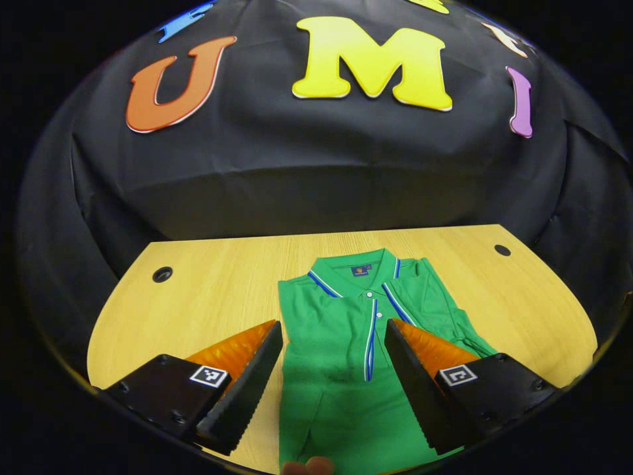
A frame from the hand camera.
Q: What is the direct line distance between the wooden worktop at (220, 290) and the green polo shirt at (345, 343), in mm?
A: 226 mm.
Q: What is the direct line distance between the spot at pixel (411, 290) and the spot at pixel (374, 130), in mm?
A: 336 mm.
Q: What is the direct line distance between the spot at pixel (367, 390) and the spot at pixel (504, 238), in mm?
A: 583 mm.
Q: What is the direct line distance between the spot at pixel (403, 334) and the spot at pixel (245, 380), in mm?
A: 97 mm.
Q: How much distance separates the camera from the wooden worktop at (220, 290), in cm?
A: 32.4 cm.
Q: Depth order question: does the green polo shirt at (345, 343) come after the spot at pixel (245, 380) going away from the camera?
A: Yes.
